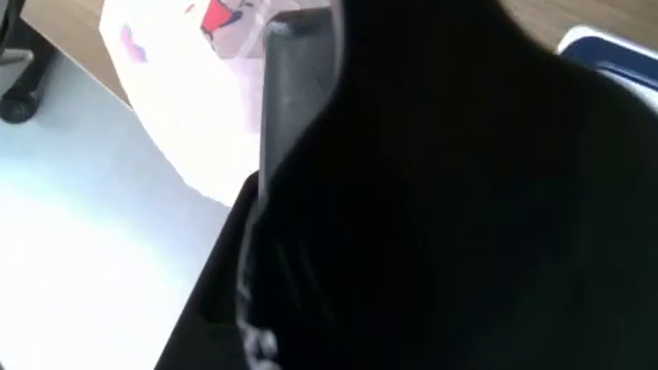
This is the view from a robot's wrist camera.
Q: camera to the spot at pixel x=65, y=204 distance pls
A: 1.53 meters
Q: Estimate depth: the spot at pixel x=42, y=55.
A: 1.60 meters
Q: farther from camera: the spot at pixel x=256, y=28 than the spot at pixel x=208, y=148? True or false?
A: True
